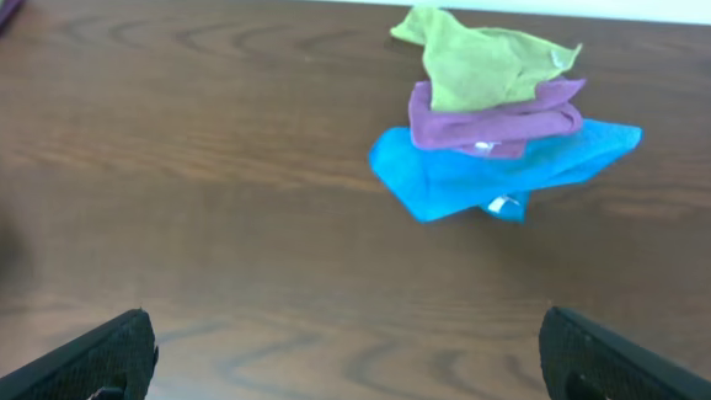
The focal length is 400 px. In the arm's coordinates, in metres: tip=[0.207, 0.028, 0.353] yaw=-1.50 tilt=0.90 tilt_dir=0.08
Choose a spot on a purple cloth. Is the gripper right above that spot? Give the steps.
Purple cloth: at (487, 133)
Going straight down, the gripper lands at: (348, 382)
Offset right in the image ≈ 0.173 m
Offset up in the image ≈ 0.277 m
Image right, in the arm's axes = (cos(yaw), sin(yaw)) = (cos(-1.50), sin(-1.50)) = (0.071, -0.997)
Image up, in the arm's axes = (-sin(yaw), cos(yaw)) = (0.997, 0.071)
Move = offset right · image right + offset up · image up = 0.173 · (0.071, -0.997) + 0.277 · (0.997, 0.071) = (0.288, -0.153) m
New position = tip + move = (0.207, 0.028) + (0.288, -0.153) = (0.495, -0.125) m
Distance to move = √(0.288² + (-0.153)²) = 0.326 m
Lined up (within 0.02 m)? 0.326 ≥ 0.02, so no
